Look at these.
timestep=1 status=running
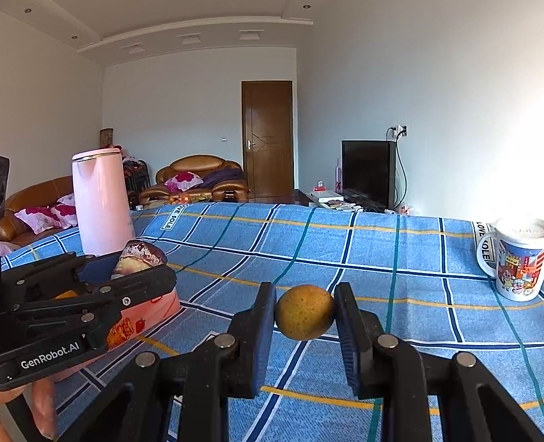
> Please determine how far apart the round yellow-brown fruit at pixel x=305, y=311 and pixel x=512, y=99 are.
Taking depth into account, the round yellow-brown fruit at pixel x=305, y=311 and pixel x=512, y=99 are 124.8 centimetres apart.
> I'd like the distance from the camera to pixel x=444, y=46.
The depth of pixel x=444, y=46 is 97.2 centimetres.
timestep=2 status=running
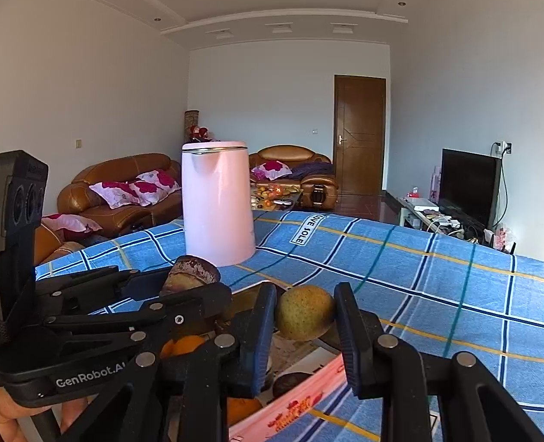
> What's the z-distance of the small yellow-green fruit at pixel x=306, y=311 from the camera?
In camera coordinates, the small yellow-green fruit at pixel x=306, y=311 has a depth of 10.5 centimetres.
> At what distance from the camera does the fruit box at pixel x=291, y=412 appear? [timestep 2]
The distance from the camera to the fruit box at pixel x=291, y=412 comes out to 17.2 centimetres.
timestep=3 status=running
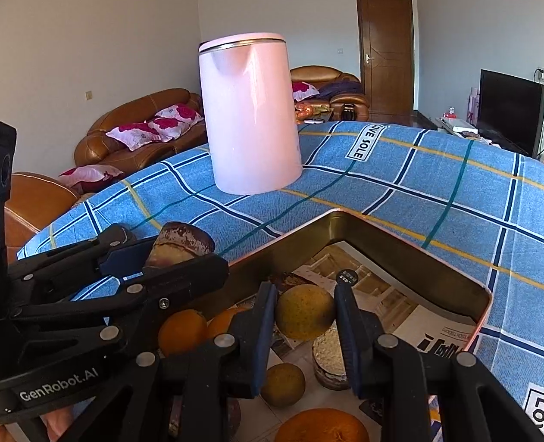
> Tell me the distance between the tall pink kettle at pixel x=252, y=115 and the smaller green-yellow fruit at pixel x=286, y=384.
Measured in 3D, the distance from the tall pink kettle at pixel x=252, y=115 to the smaller green-yellow fruit at pixel x=286, y=384 is 29.5 centimetres.
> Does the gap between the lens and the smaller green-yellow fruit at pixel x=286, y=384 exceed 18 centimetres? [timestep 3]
no
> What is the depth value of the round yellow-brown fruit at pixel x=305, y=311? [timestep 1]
Seen from the camera, the round yellow-brown fruit at pixel x=305, y=311 lies at a depth of 10.5 centimetres.
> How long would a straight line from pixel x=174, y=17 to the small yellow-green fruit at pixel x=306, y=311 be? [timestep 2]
The segment joining pixel x=174, y=17 and the small yellow-green fruit at pixel x=306, y=311 has a length of 425.9 centimetres.
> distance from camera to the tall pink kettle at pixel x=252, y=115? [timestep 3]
The range from the camera to the tall pink kettle at pixel x=252, y=115 is 31.7 centimetres.
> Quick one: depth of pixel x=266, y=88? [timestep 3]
From the look of it, pixel x=266, y=88 is 30.3 centimetres from the camera.
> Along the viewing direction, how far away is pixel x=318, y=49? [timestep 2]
The camera is separated from pixel x=318, y=49 by 374.9 centimetres.
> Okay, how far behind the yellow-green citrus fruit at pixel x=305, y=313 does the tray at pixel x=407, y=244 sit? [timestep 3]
Relative to the camera, the tray at pixel x=407, y=244 is deeper than the yellow-green citrus fruit at pixel x=305, y=313 by 6.8 centimetres.
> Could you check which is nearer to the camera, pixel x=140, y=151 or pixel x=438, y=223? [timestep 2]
Pixel x=140, y=151 and pixel x=438, y=223 differ in depth, and the closer of them is pixel x=438, y=223.
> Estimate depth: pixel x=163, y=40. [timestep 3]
In camera coordinates, pixel x=163, y=40 has a depth of 288.6 centimetres.
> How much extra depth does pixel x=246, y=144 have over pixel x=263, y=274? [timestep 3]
Pixel x=246, y=144 is more remote from the camera than pixel x=263, y=274 by 12.7 centimetres.
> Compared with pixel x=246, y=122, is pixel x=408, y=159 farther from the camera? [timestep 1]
no
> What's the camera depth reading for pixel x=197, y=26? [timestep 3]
Along the camera's viewing axis, pixel x=197, y=26 is 345.7 centimetres out.
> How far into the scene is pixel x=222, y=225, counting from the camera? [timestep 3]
The distance from the camera to pixel x=222, y=225 comes out to 30.6 centimetres.
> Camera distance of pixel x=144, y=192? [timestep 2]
The range from the camera to pixel x=144, y=192 is 246.6 centimetres.
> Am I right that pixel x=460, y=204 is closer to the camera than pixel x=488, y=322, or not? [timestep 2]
no
